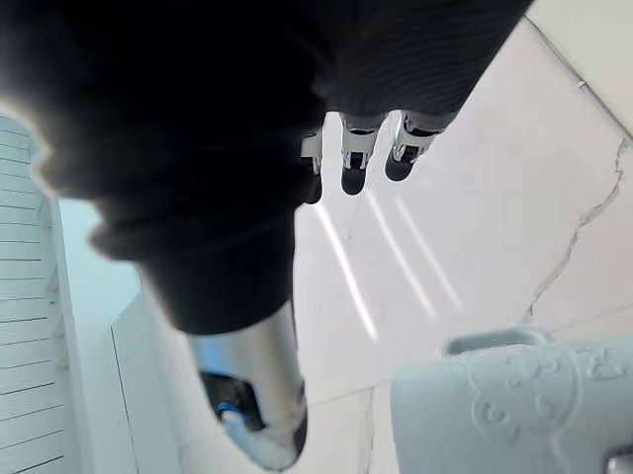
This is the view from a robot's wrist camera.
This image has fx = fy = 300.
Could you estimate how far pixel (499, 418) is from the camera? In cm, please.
around 10.7 cm
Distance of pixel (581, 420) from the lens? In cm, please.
around 9.4 cm
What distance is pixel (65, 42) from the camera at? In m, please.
around 0.035 m
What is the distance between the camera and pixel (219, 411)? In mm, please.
around 110 mm
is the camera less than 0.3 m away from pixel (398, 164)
yes
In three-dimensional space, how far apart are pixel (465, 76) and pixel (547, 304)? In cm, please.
around 62.4 cm
